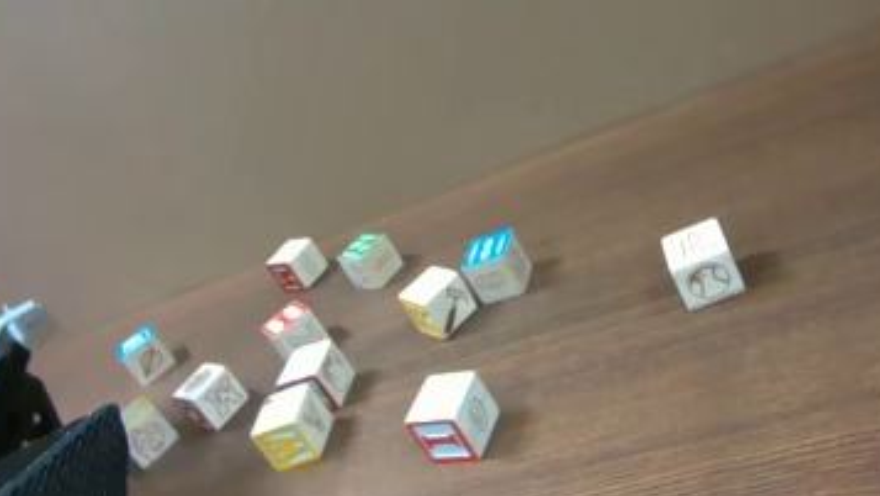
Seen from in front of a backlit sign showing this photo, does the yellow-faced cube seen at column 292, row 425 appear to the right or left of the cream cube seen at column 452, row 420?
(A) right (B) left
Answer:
B
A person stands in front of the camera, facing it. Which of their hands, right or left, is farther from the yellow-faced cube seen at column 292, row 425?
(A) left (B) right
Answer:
A
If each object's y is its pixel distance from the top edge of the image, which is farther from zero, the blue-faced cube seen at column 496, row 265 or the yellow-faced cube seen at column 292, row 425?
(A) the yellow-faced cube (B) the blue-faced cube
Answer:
A
